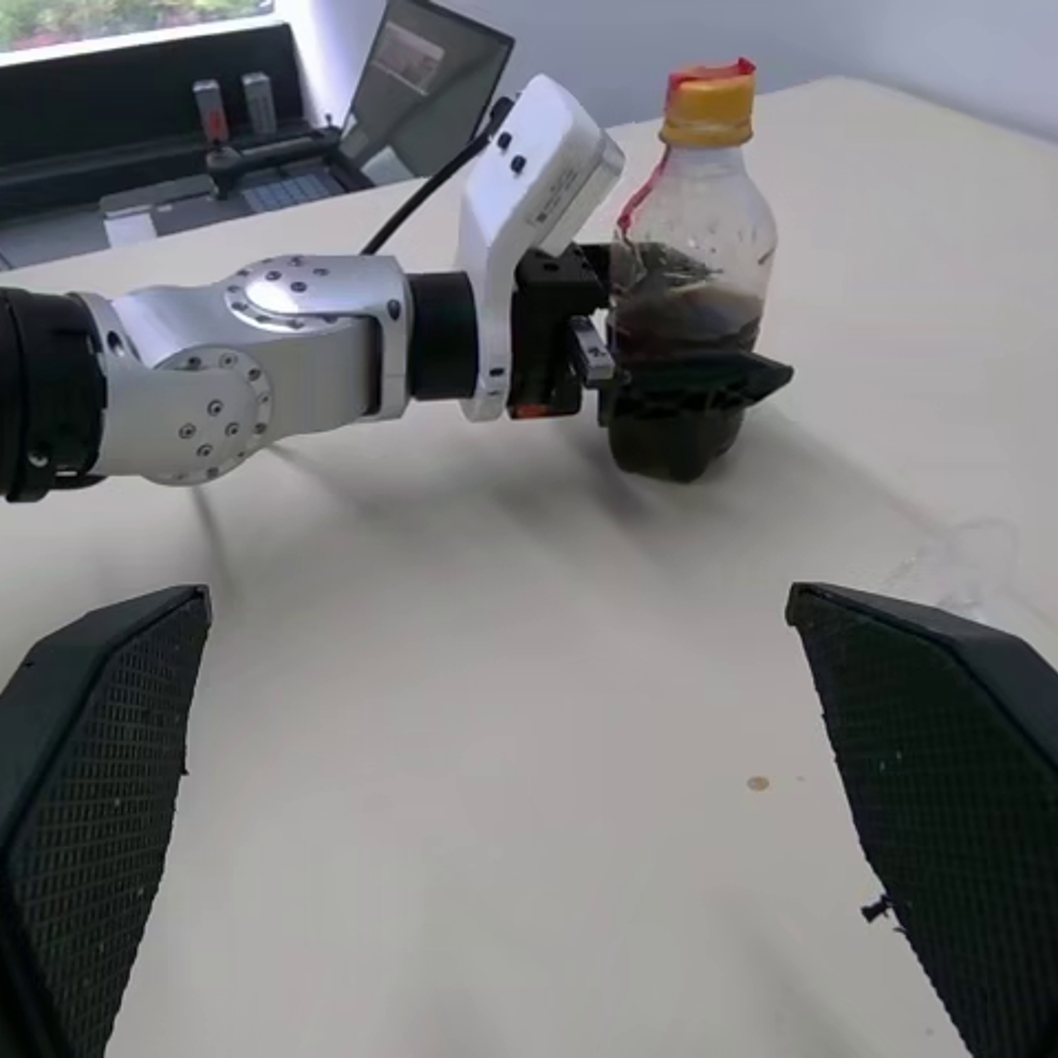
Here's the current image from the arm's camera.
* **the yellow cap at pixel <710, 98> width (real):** 30 millimeters
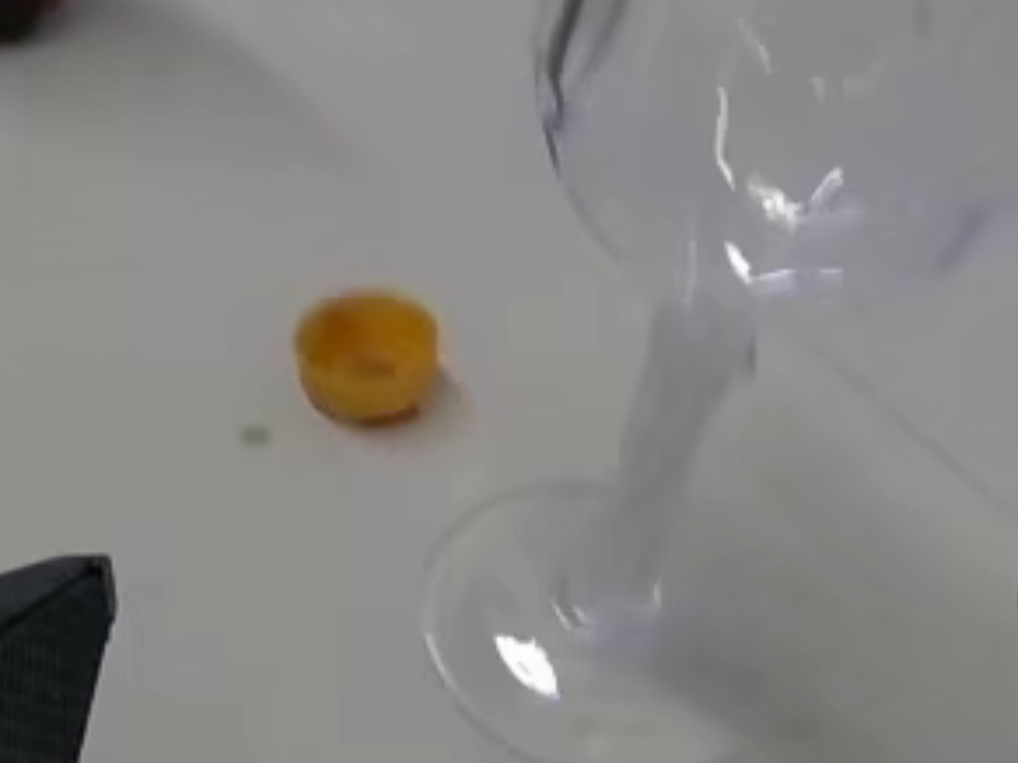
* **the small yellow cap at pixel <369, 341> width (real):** 28 millimeters
